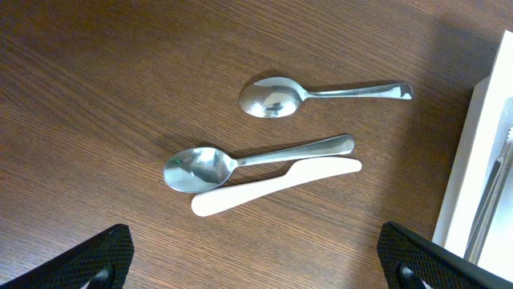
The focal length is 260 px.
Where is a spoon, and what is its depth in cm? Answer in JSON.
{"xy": [271, 99], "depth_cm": 26.5}
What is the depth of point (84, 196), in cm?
24.5
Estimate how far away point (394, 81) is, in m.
0.289
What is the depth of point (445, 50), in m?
0.300
